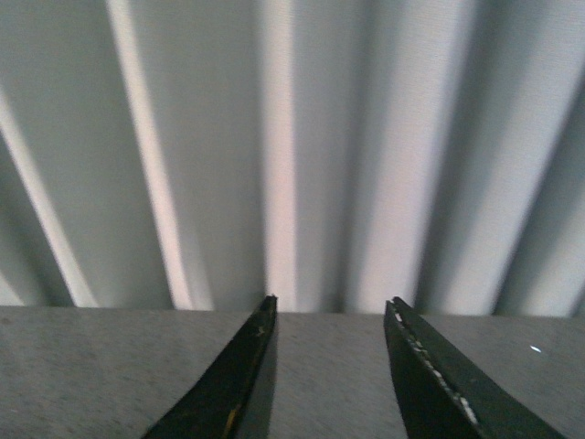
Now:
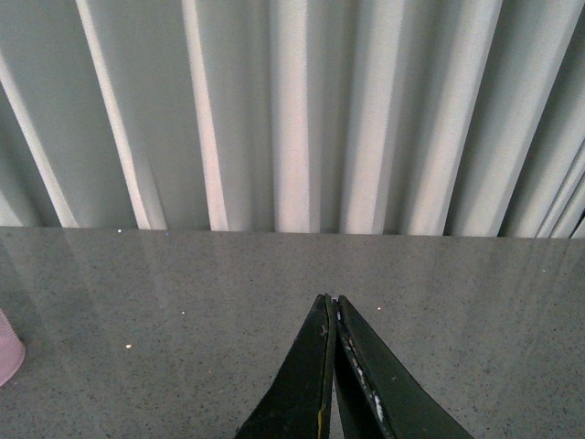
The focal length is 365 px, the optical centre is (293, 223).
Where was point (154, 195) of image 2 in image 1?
[200, 270]
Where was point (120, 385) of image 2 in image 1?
out of view
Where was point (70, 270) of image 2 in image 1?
[94, 385]
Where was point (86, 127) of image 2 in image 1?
[114, 185]
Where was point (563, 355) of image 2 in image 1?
out of view
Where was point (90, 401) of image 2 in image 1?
out of view
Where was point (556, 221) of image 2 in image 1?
out of view
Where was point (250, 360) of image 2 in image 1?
out of view
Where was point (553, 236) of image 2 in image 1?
out of view
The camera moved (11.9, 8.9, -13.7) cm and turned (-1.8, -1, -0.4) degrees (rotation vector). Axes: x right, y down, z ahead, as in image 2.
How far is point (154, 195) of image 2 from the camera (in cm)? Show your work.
In image 1: (200, 270)
Lens distortion: small
Corrected for the turn = (200, 270) rotated by (1.8, 1, 0.4) degrees = (207, 258)
Shift in y = 258 - 195 = 63 px
Pixels from centre = 258 - 223 = 35 px
Depth = (focal length * move down - pixels from centre * move ahead) / shift = (365 * 8.9 - 35 * (-13.7)) / 63 = (3248.5 - (-479.5)) / 63 = 3728 / 63 = 59.2 cm
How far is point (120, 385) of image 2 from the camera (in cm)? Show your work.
In image 1: out of view, so can't triangulate
Depth ~ 36.3 cm
